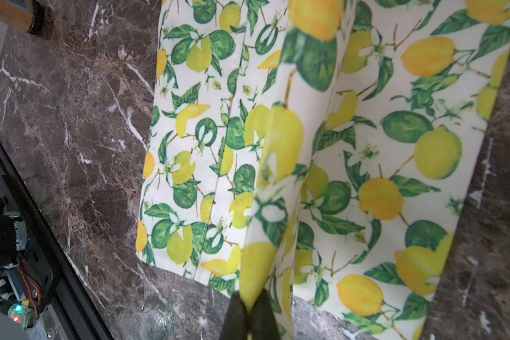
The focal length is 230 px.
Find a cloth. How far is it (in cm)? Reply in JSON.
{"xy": [367, 115], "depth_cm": 14.2}
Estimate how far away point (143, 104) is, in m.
0.23
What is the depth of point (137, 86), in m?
0.24
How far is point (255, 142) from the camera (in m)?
0.18
